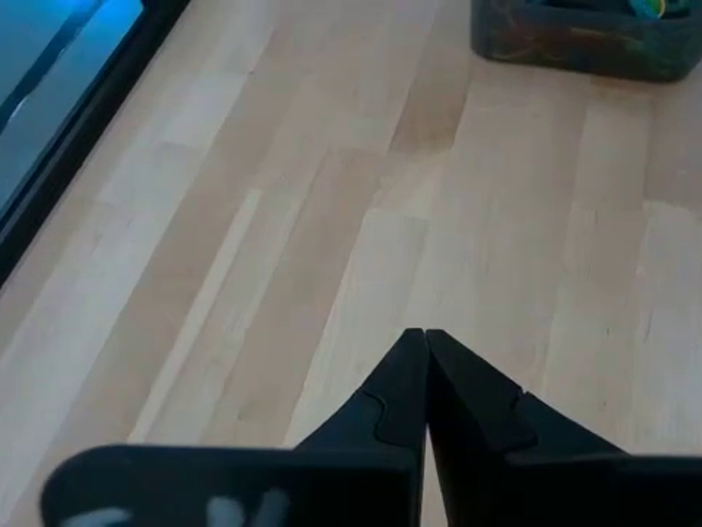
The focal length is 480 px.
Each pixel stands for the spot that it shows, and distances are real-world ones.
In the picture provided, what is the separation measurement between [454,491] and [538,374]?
0.23m

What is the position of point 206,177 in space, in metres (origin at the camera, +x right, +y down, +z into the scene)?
(-0.112, -0.067, 0.374)

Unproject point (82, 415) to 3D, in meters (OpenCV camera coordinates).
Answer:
(-0.170, 0.096, 0.303)

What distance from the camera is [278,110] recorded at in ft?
1.30

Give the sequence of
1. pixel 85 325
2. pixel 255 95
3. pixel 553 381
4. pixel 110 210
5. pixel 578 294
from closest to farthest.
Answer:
1. pixel 553 381
2. pixel 578 294
3. pixel 85 325
4. pixel 110 210
5. pixel 255 95

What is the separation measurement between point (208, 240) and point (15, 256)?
14.5cm

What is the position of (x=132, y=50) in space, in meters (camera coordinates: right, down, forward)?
(-0.194, -0.189, 0.425)

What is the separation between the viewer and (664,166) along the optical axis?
336mm

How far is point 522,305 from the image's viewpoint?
0.30m

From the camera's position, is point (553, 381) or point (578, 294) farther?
point (578, 294)

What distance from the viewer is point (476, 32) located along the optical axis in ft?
1.27

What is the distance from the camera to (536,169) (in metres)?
0.35

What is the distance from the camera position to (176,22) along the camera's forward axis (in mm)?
456

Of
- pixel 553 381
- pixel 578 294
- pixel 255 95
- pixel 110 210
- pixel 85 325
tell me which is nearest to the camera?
pixel 553 381

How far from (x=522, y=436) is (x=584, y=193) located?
31.8 cm

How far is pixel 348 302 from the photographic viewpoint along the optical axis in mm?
317

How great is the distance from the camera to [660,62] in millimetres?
352

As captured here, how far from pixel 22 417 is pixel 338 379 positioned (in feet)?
0.67

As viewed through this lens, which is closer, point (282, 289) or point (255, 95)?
point (282, 289)

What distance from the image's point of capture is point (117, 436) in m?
0.29

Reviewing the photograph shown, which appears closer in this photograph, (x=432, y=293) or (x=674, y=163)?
(x=432, y=293)

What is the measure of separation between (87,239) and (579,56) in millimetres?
406

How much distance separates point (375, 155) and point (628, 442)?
0.25 m
